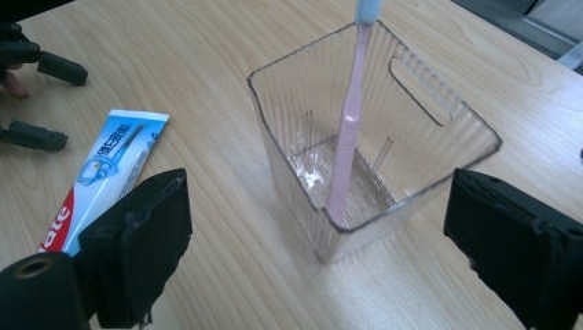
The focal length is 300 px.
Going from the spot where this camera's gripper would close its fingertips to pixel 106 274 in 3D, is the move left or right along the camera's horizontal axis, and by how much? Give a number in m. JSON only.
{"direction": "left", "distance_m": 0.046}

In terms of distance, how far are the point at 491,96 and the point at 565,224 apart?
29.0 cm

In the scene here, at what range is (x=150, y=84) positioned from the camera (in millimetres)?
320

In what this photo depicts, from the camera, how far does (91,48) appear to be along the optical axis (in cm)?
35.2

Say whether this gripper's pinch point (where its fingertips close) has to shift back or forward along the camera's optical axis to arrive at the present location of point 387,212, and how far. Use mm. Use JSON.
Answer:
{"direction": "forward", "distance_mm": 19}

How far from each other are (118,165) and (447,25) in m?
0.385

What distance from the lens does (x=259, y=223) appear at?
0.242m

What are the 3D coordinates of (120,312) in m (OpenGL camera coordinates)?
(-0.035, -0.031, -0.062)

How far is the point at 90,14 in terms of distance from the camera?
1.257 feet

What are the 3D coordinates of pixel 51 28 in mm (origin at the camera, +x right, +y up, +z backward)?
(-300, 173, -372)

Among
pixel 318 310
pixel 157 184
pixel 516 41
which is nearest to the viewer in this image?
pixel 157 184

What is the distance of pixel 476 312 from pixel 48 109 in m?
0.427

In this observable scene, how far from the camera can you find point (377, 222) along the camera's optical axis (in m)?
0.137

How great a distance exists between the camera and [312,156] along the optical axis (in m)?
0.270

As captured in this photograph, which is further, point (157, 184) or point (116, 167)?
point (116, 167)

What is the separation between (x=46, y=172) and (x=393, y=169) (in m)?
0.307

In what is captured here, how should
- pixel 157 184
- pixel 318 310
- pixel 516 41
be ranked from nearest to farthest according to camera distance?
pixel 157 184
pixel 318 310
pixel 516 41

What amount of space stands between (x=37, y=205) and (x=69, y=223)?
0.234 ft

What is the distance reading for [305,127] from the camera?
9.61 inches

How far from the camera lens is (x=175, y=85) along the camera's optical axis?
1.045 ft

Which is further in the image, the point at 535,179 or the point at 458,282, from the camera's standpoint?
the point at 535,179

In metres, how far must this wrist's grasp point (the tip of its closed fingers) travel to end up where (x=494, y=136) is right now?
0.093

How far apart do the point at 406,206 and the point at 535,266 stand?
0.079 m

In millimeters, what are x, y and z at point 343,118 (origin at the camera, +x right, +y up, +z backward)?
(34, 30, -190)

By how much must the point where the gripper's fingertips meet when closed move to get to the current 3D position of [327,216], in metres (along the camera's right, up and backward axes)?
(0.008, -0.015, -0.022)

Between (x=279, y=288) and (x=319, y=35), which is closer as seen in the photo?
(x=279, y=288)

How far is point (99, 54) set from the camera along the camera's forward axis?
34.7cm
